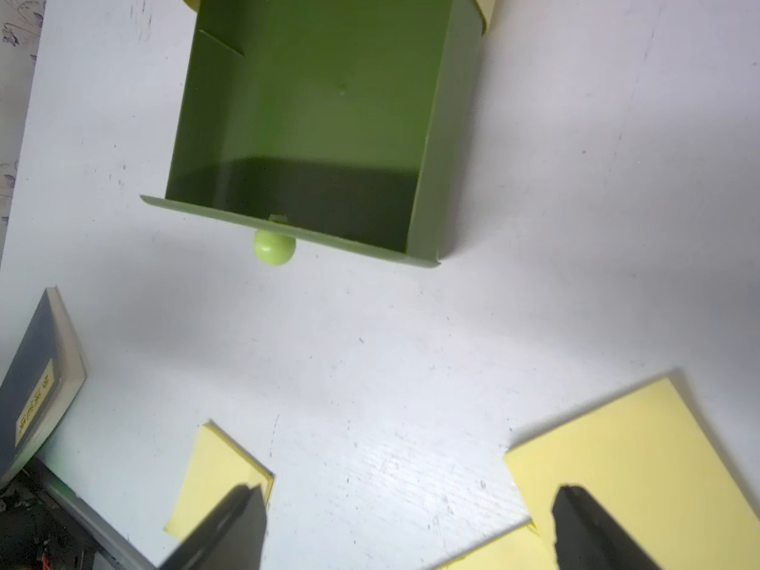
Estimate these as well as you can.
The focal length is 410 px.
gap fingertips the yellow sticky note near (222, 468): 248 mm
